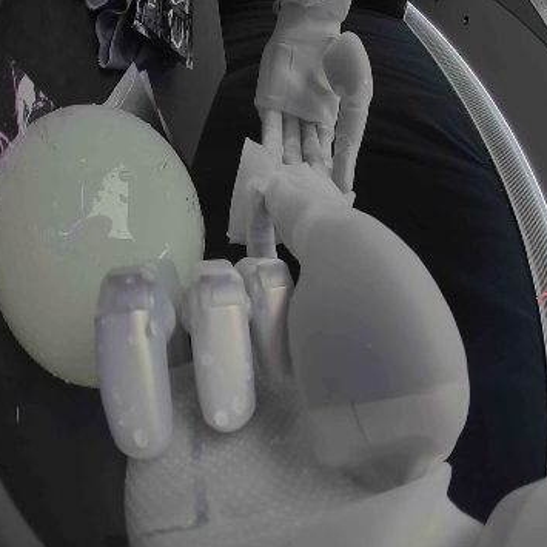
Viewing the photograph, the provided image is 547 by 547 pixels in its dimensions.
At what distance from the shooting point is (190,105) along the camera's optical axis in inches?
14.06

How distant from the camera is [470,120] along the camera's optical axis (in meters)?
0.939

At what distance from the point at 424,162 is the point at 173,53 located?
1.132 meters

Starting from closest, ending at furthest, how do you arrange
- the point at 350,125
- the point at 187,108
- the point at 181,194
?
the point at 181,194 → the point at 350,125 → the point at 187,108

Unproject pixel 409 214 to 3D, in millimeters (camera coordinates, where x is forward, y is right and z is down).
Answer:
(744, 578, -192)

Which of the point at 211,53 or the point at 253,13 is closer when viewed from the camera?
the point at 211,53

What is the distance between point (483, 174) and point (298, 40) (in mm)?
1495

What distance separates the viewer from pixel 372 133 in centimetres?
85.0

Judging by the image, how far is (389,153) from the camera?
0.823 metres

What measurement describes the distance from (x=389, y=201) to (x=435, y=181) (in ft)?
1.156

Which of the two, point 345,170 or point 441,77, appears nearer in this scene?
point 345,170

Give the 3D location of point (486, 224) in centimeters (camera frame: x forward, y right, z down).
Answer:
(73.1, 115.8, -18.1)

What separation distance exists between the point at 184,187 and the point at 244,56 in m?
1.292

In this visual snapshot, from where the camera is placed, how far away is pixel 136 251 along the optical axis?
0.092 meters

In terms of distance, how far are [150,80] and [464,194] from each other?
4.422 feet

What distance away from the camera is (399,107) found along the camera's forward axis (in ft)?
3.022

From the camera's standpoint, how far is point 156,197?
0.101 m

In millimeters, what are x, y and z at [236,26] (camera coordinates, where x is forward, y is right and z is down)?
(1097, -344, -1452)

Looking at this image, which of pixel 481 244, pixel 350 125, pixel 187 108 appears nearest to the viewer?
pixel 350 125

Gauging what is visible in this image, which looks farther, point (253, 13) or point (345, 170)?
point (253, 13)

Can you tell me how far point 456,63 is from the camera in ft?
3.071

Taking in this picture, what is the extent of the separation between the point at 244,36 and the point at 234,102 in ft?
2.253

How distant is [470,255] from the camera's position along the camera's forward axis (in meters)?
0.698
